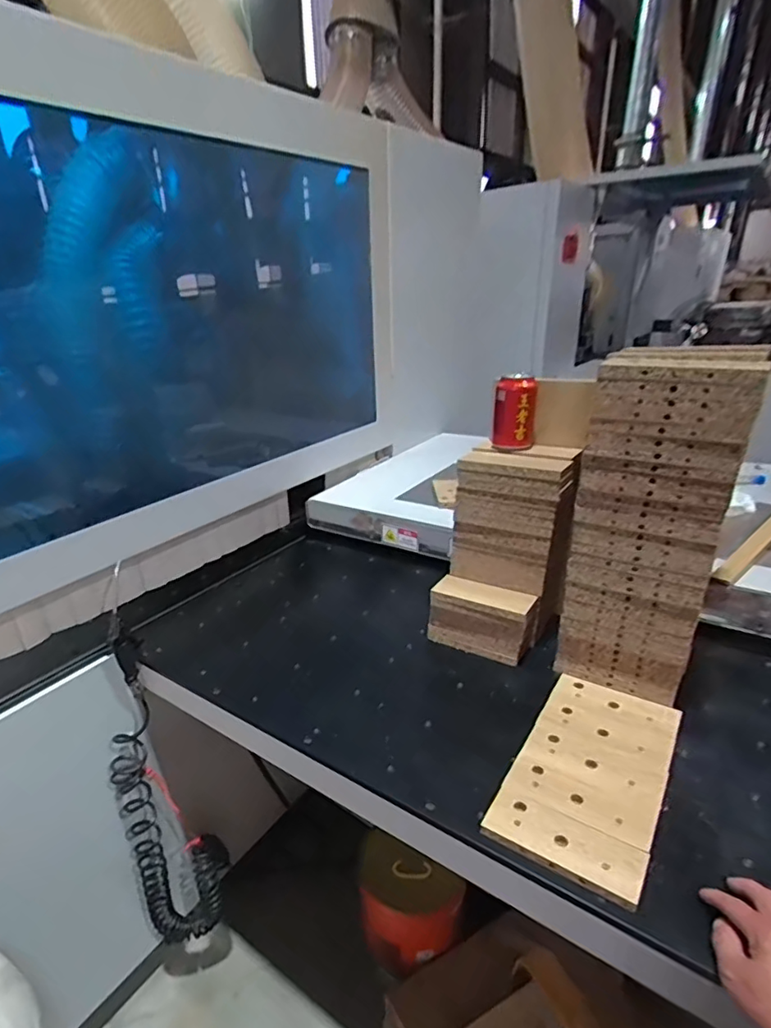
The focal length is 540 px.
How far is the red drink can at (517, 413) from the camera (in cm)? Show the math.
Edges: (518, 374), (512, 451)
True size ≈ 12.8 cm
Size in the image = √((518 − 512)² + (451 − 374)²) = 77 px
Depth = focal length × true size ÷ size in the image = 540 × 12.8 ÷ 77 = 89.8 cm
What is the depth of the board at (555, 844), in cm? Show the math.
Edges: (489, 807), (644, 884)
True size ≈ 19.5 cm
Size in the image = √((644 − 489)² + (884 − 807)²) = 173 px
Depth = focal length × true size ÷ size in the image = 540 × 19.5 ÷ 173 = 60.9 cm
